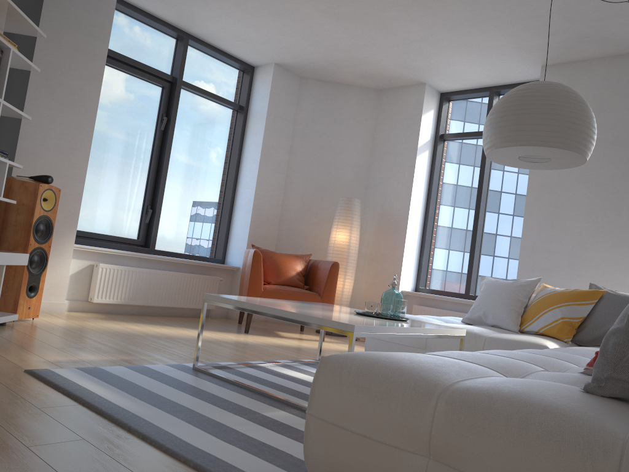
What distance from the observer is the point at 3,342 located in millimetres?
3130

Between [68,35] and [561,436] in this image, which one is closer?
[561,436]

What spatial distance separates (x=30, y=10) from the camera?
4.24 m

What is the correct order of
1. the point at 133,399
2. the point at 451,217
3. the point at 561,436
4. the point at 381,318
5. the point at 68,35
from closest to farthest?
1. the point at 561,436
2. the point at 133,399
3. the point at 381,318
4. the point at 68,35
5. the point at 451,217

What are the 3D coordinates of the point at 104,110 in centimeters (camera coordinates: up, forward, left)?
(123, 533, 206)

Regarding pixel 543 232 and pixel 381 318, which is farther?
pixel 543 232

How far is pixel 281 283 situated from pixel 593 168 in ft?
10.2

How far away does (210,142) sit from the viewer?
20.7 ft

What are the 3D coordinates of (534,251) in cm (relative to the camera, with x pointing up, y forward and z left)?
(-14, 519, -210)

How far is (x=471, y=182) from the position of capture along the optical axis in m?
6.24

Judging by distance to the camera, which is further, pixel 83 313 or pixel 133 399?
pixel 83 313

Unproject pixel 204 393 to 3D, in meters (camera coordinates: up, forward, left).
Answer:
(-0.74, 2.58, 0.52)

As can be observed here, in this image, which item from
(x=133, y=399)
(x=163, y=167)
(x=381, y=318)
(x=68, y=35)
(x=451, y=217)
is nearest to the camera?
(x=133, y=399)

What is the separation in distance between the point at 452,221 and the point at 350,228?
4.03 ft

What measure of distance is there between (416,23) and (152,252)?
3423 mm

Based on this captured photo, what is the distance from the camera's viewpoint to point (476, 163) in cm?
623

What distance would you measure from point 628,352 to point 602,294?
2.69 m

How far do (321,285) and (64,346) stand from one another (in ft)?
8.61

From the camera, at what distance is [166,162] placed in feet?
18.8

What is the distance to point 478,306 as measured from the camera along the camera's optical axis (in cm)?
424

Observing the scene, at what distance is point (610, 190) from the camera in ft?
15.9

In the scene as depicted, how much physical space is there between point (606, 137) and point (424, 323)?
2.98 m

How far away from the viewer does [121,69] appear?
539 centimetres
